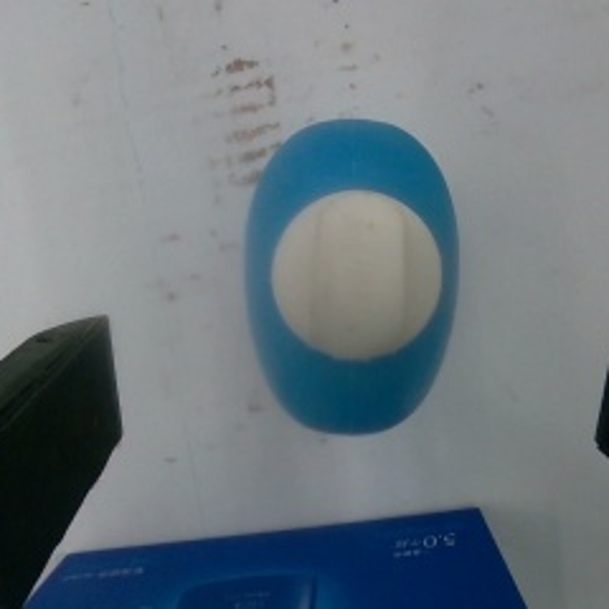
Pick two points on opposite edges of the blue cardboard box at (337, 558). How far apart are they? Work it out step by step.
Real size ~ 24.8 cm
Endpoints: (64, 558), (501, 558)
Size in the image = 501 - 64 = 437 px
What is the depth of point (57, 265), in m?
0.31
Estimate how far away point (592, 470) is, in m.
0.32
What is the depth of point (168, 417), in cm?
31.7
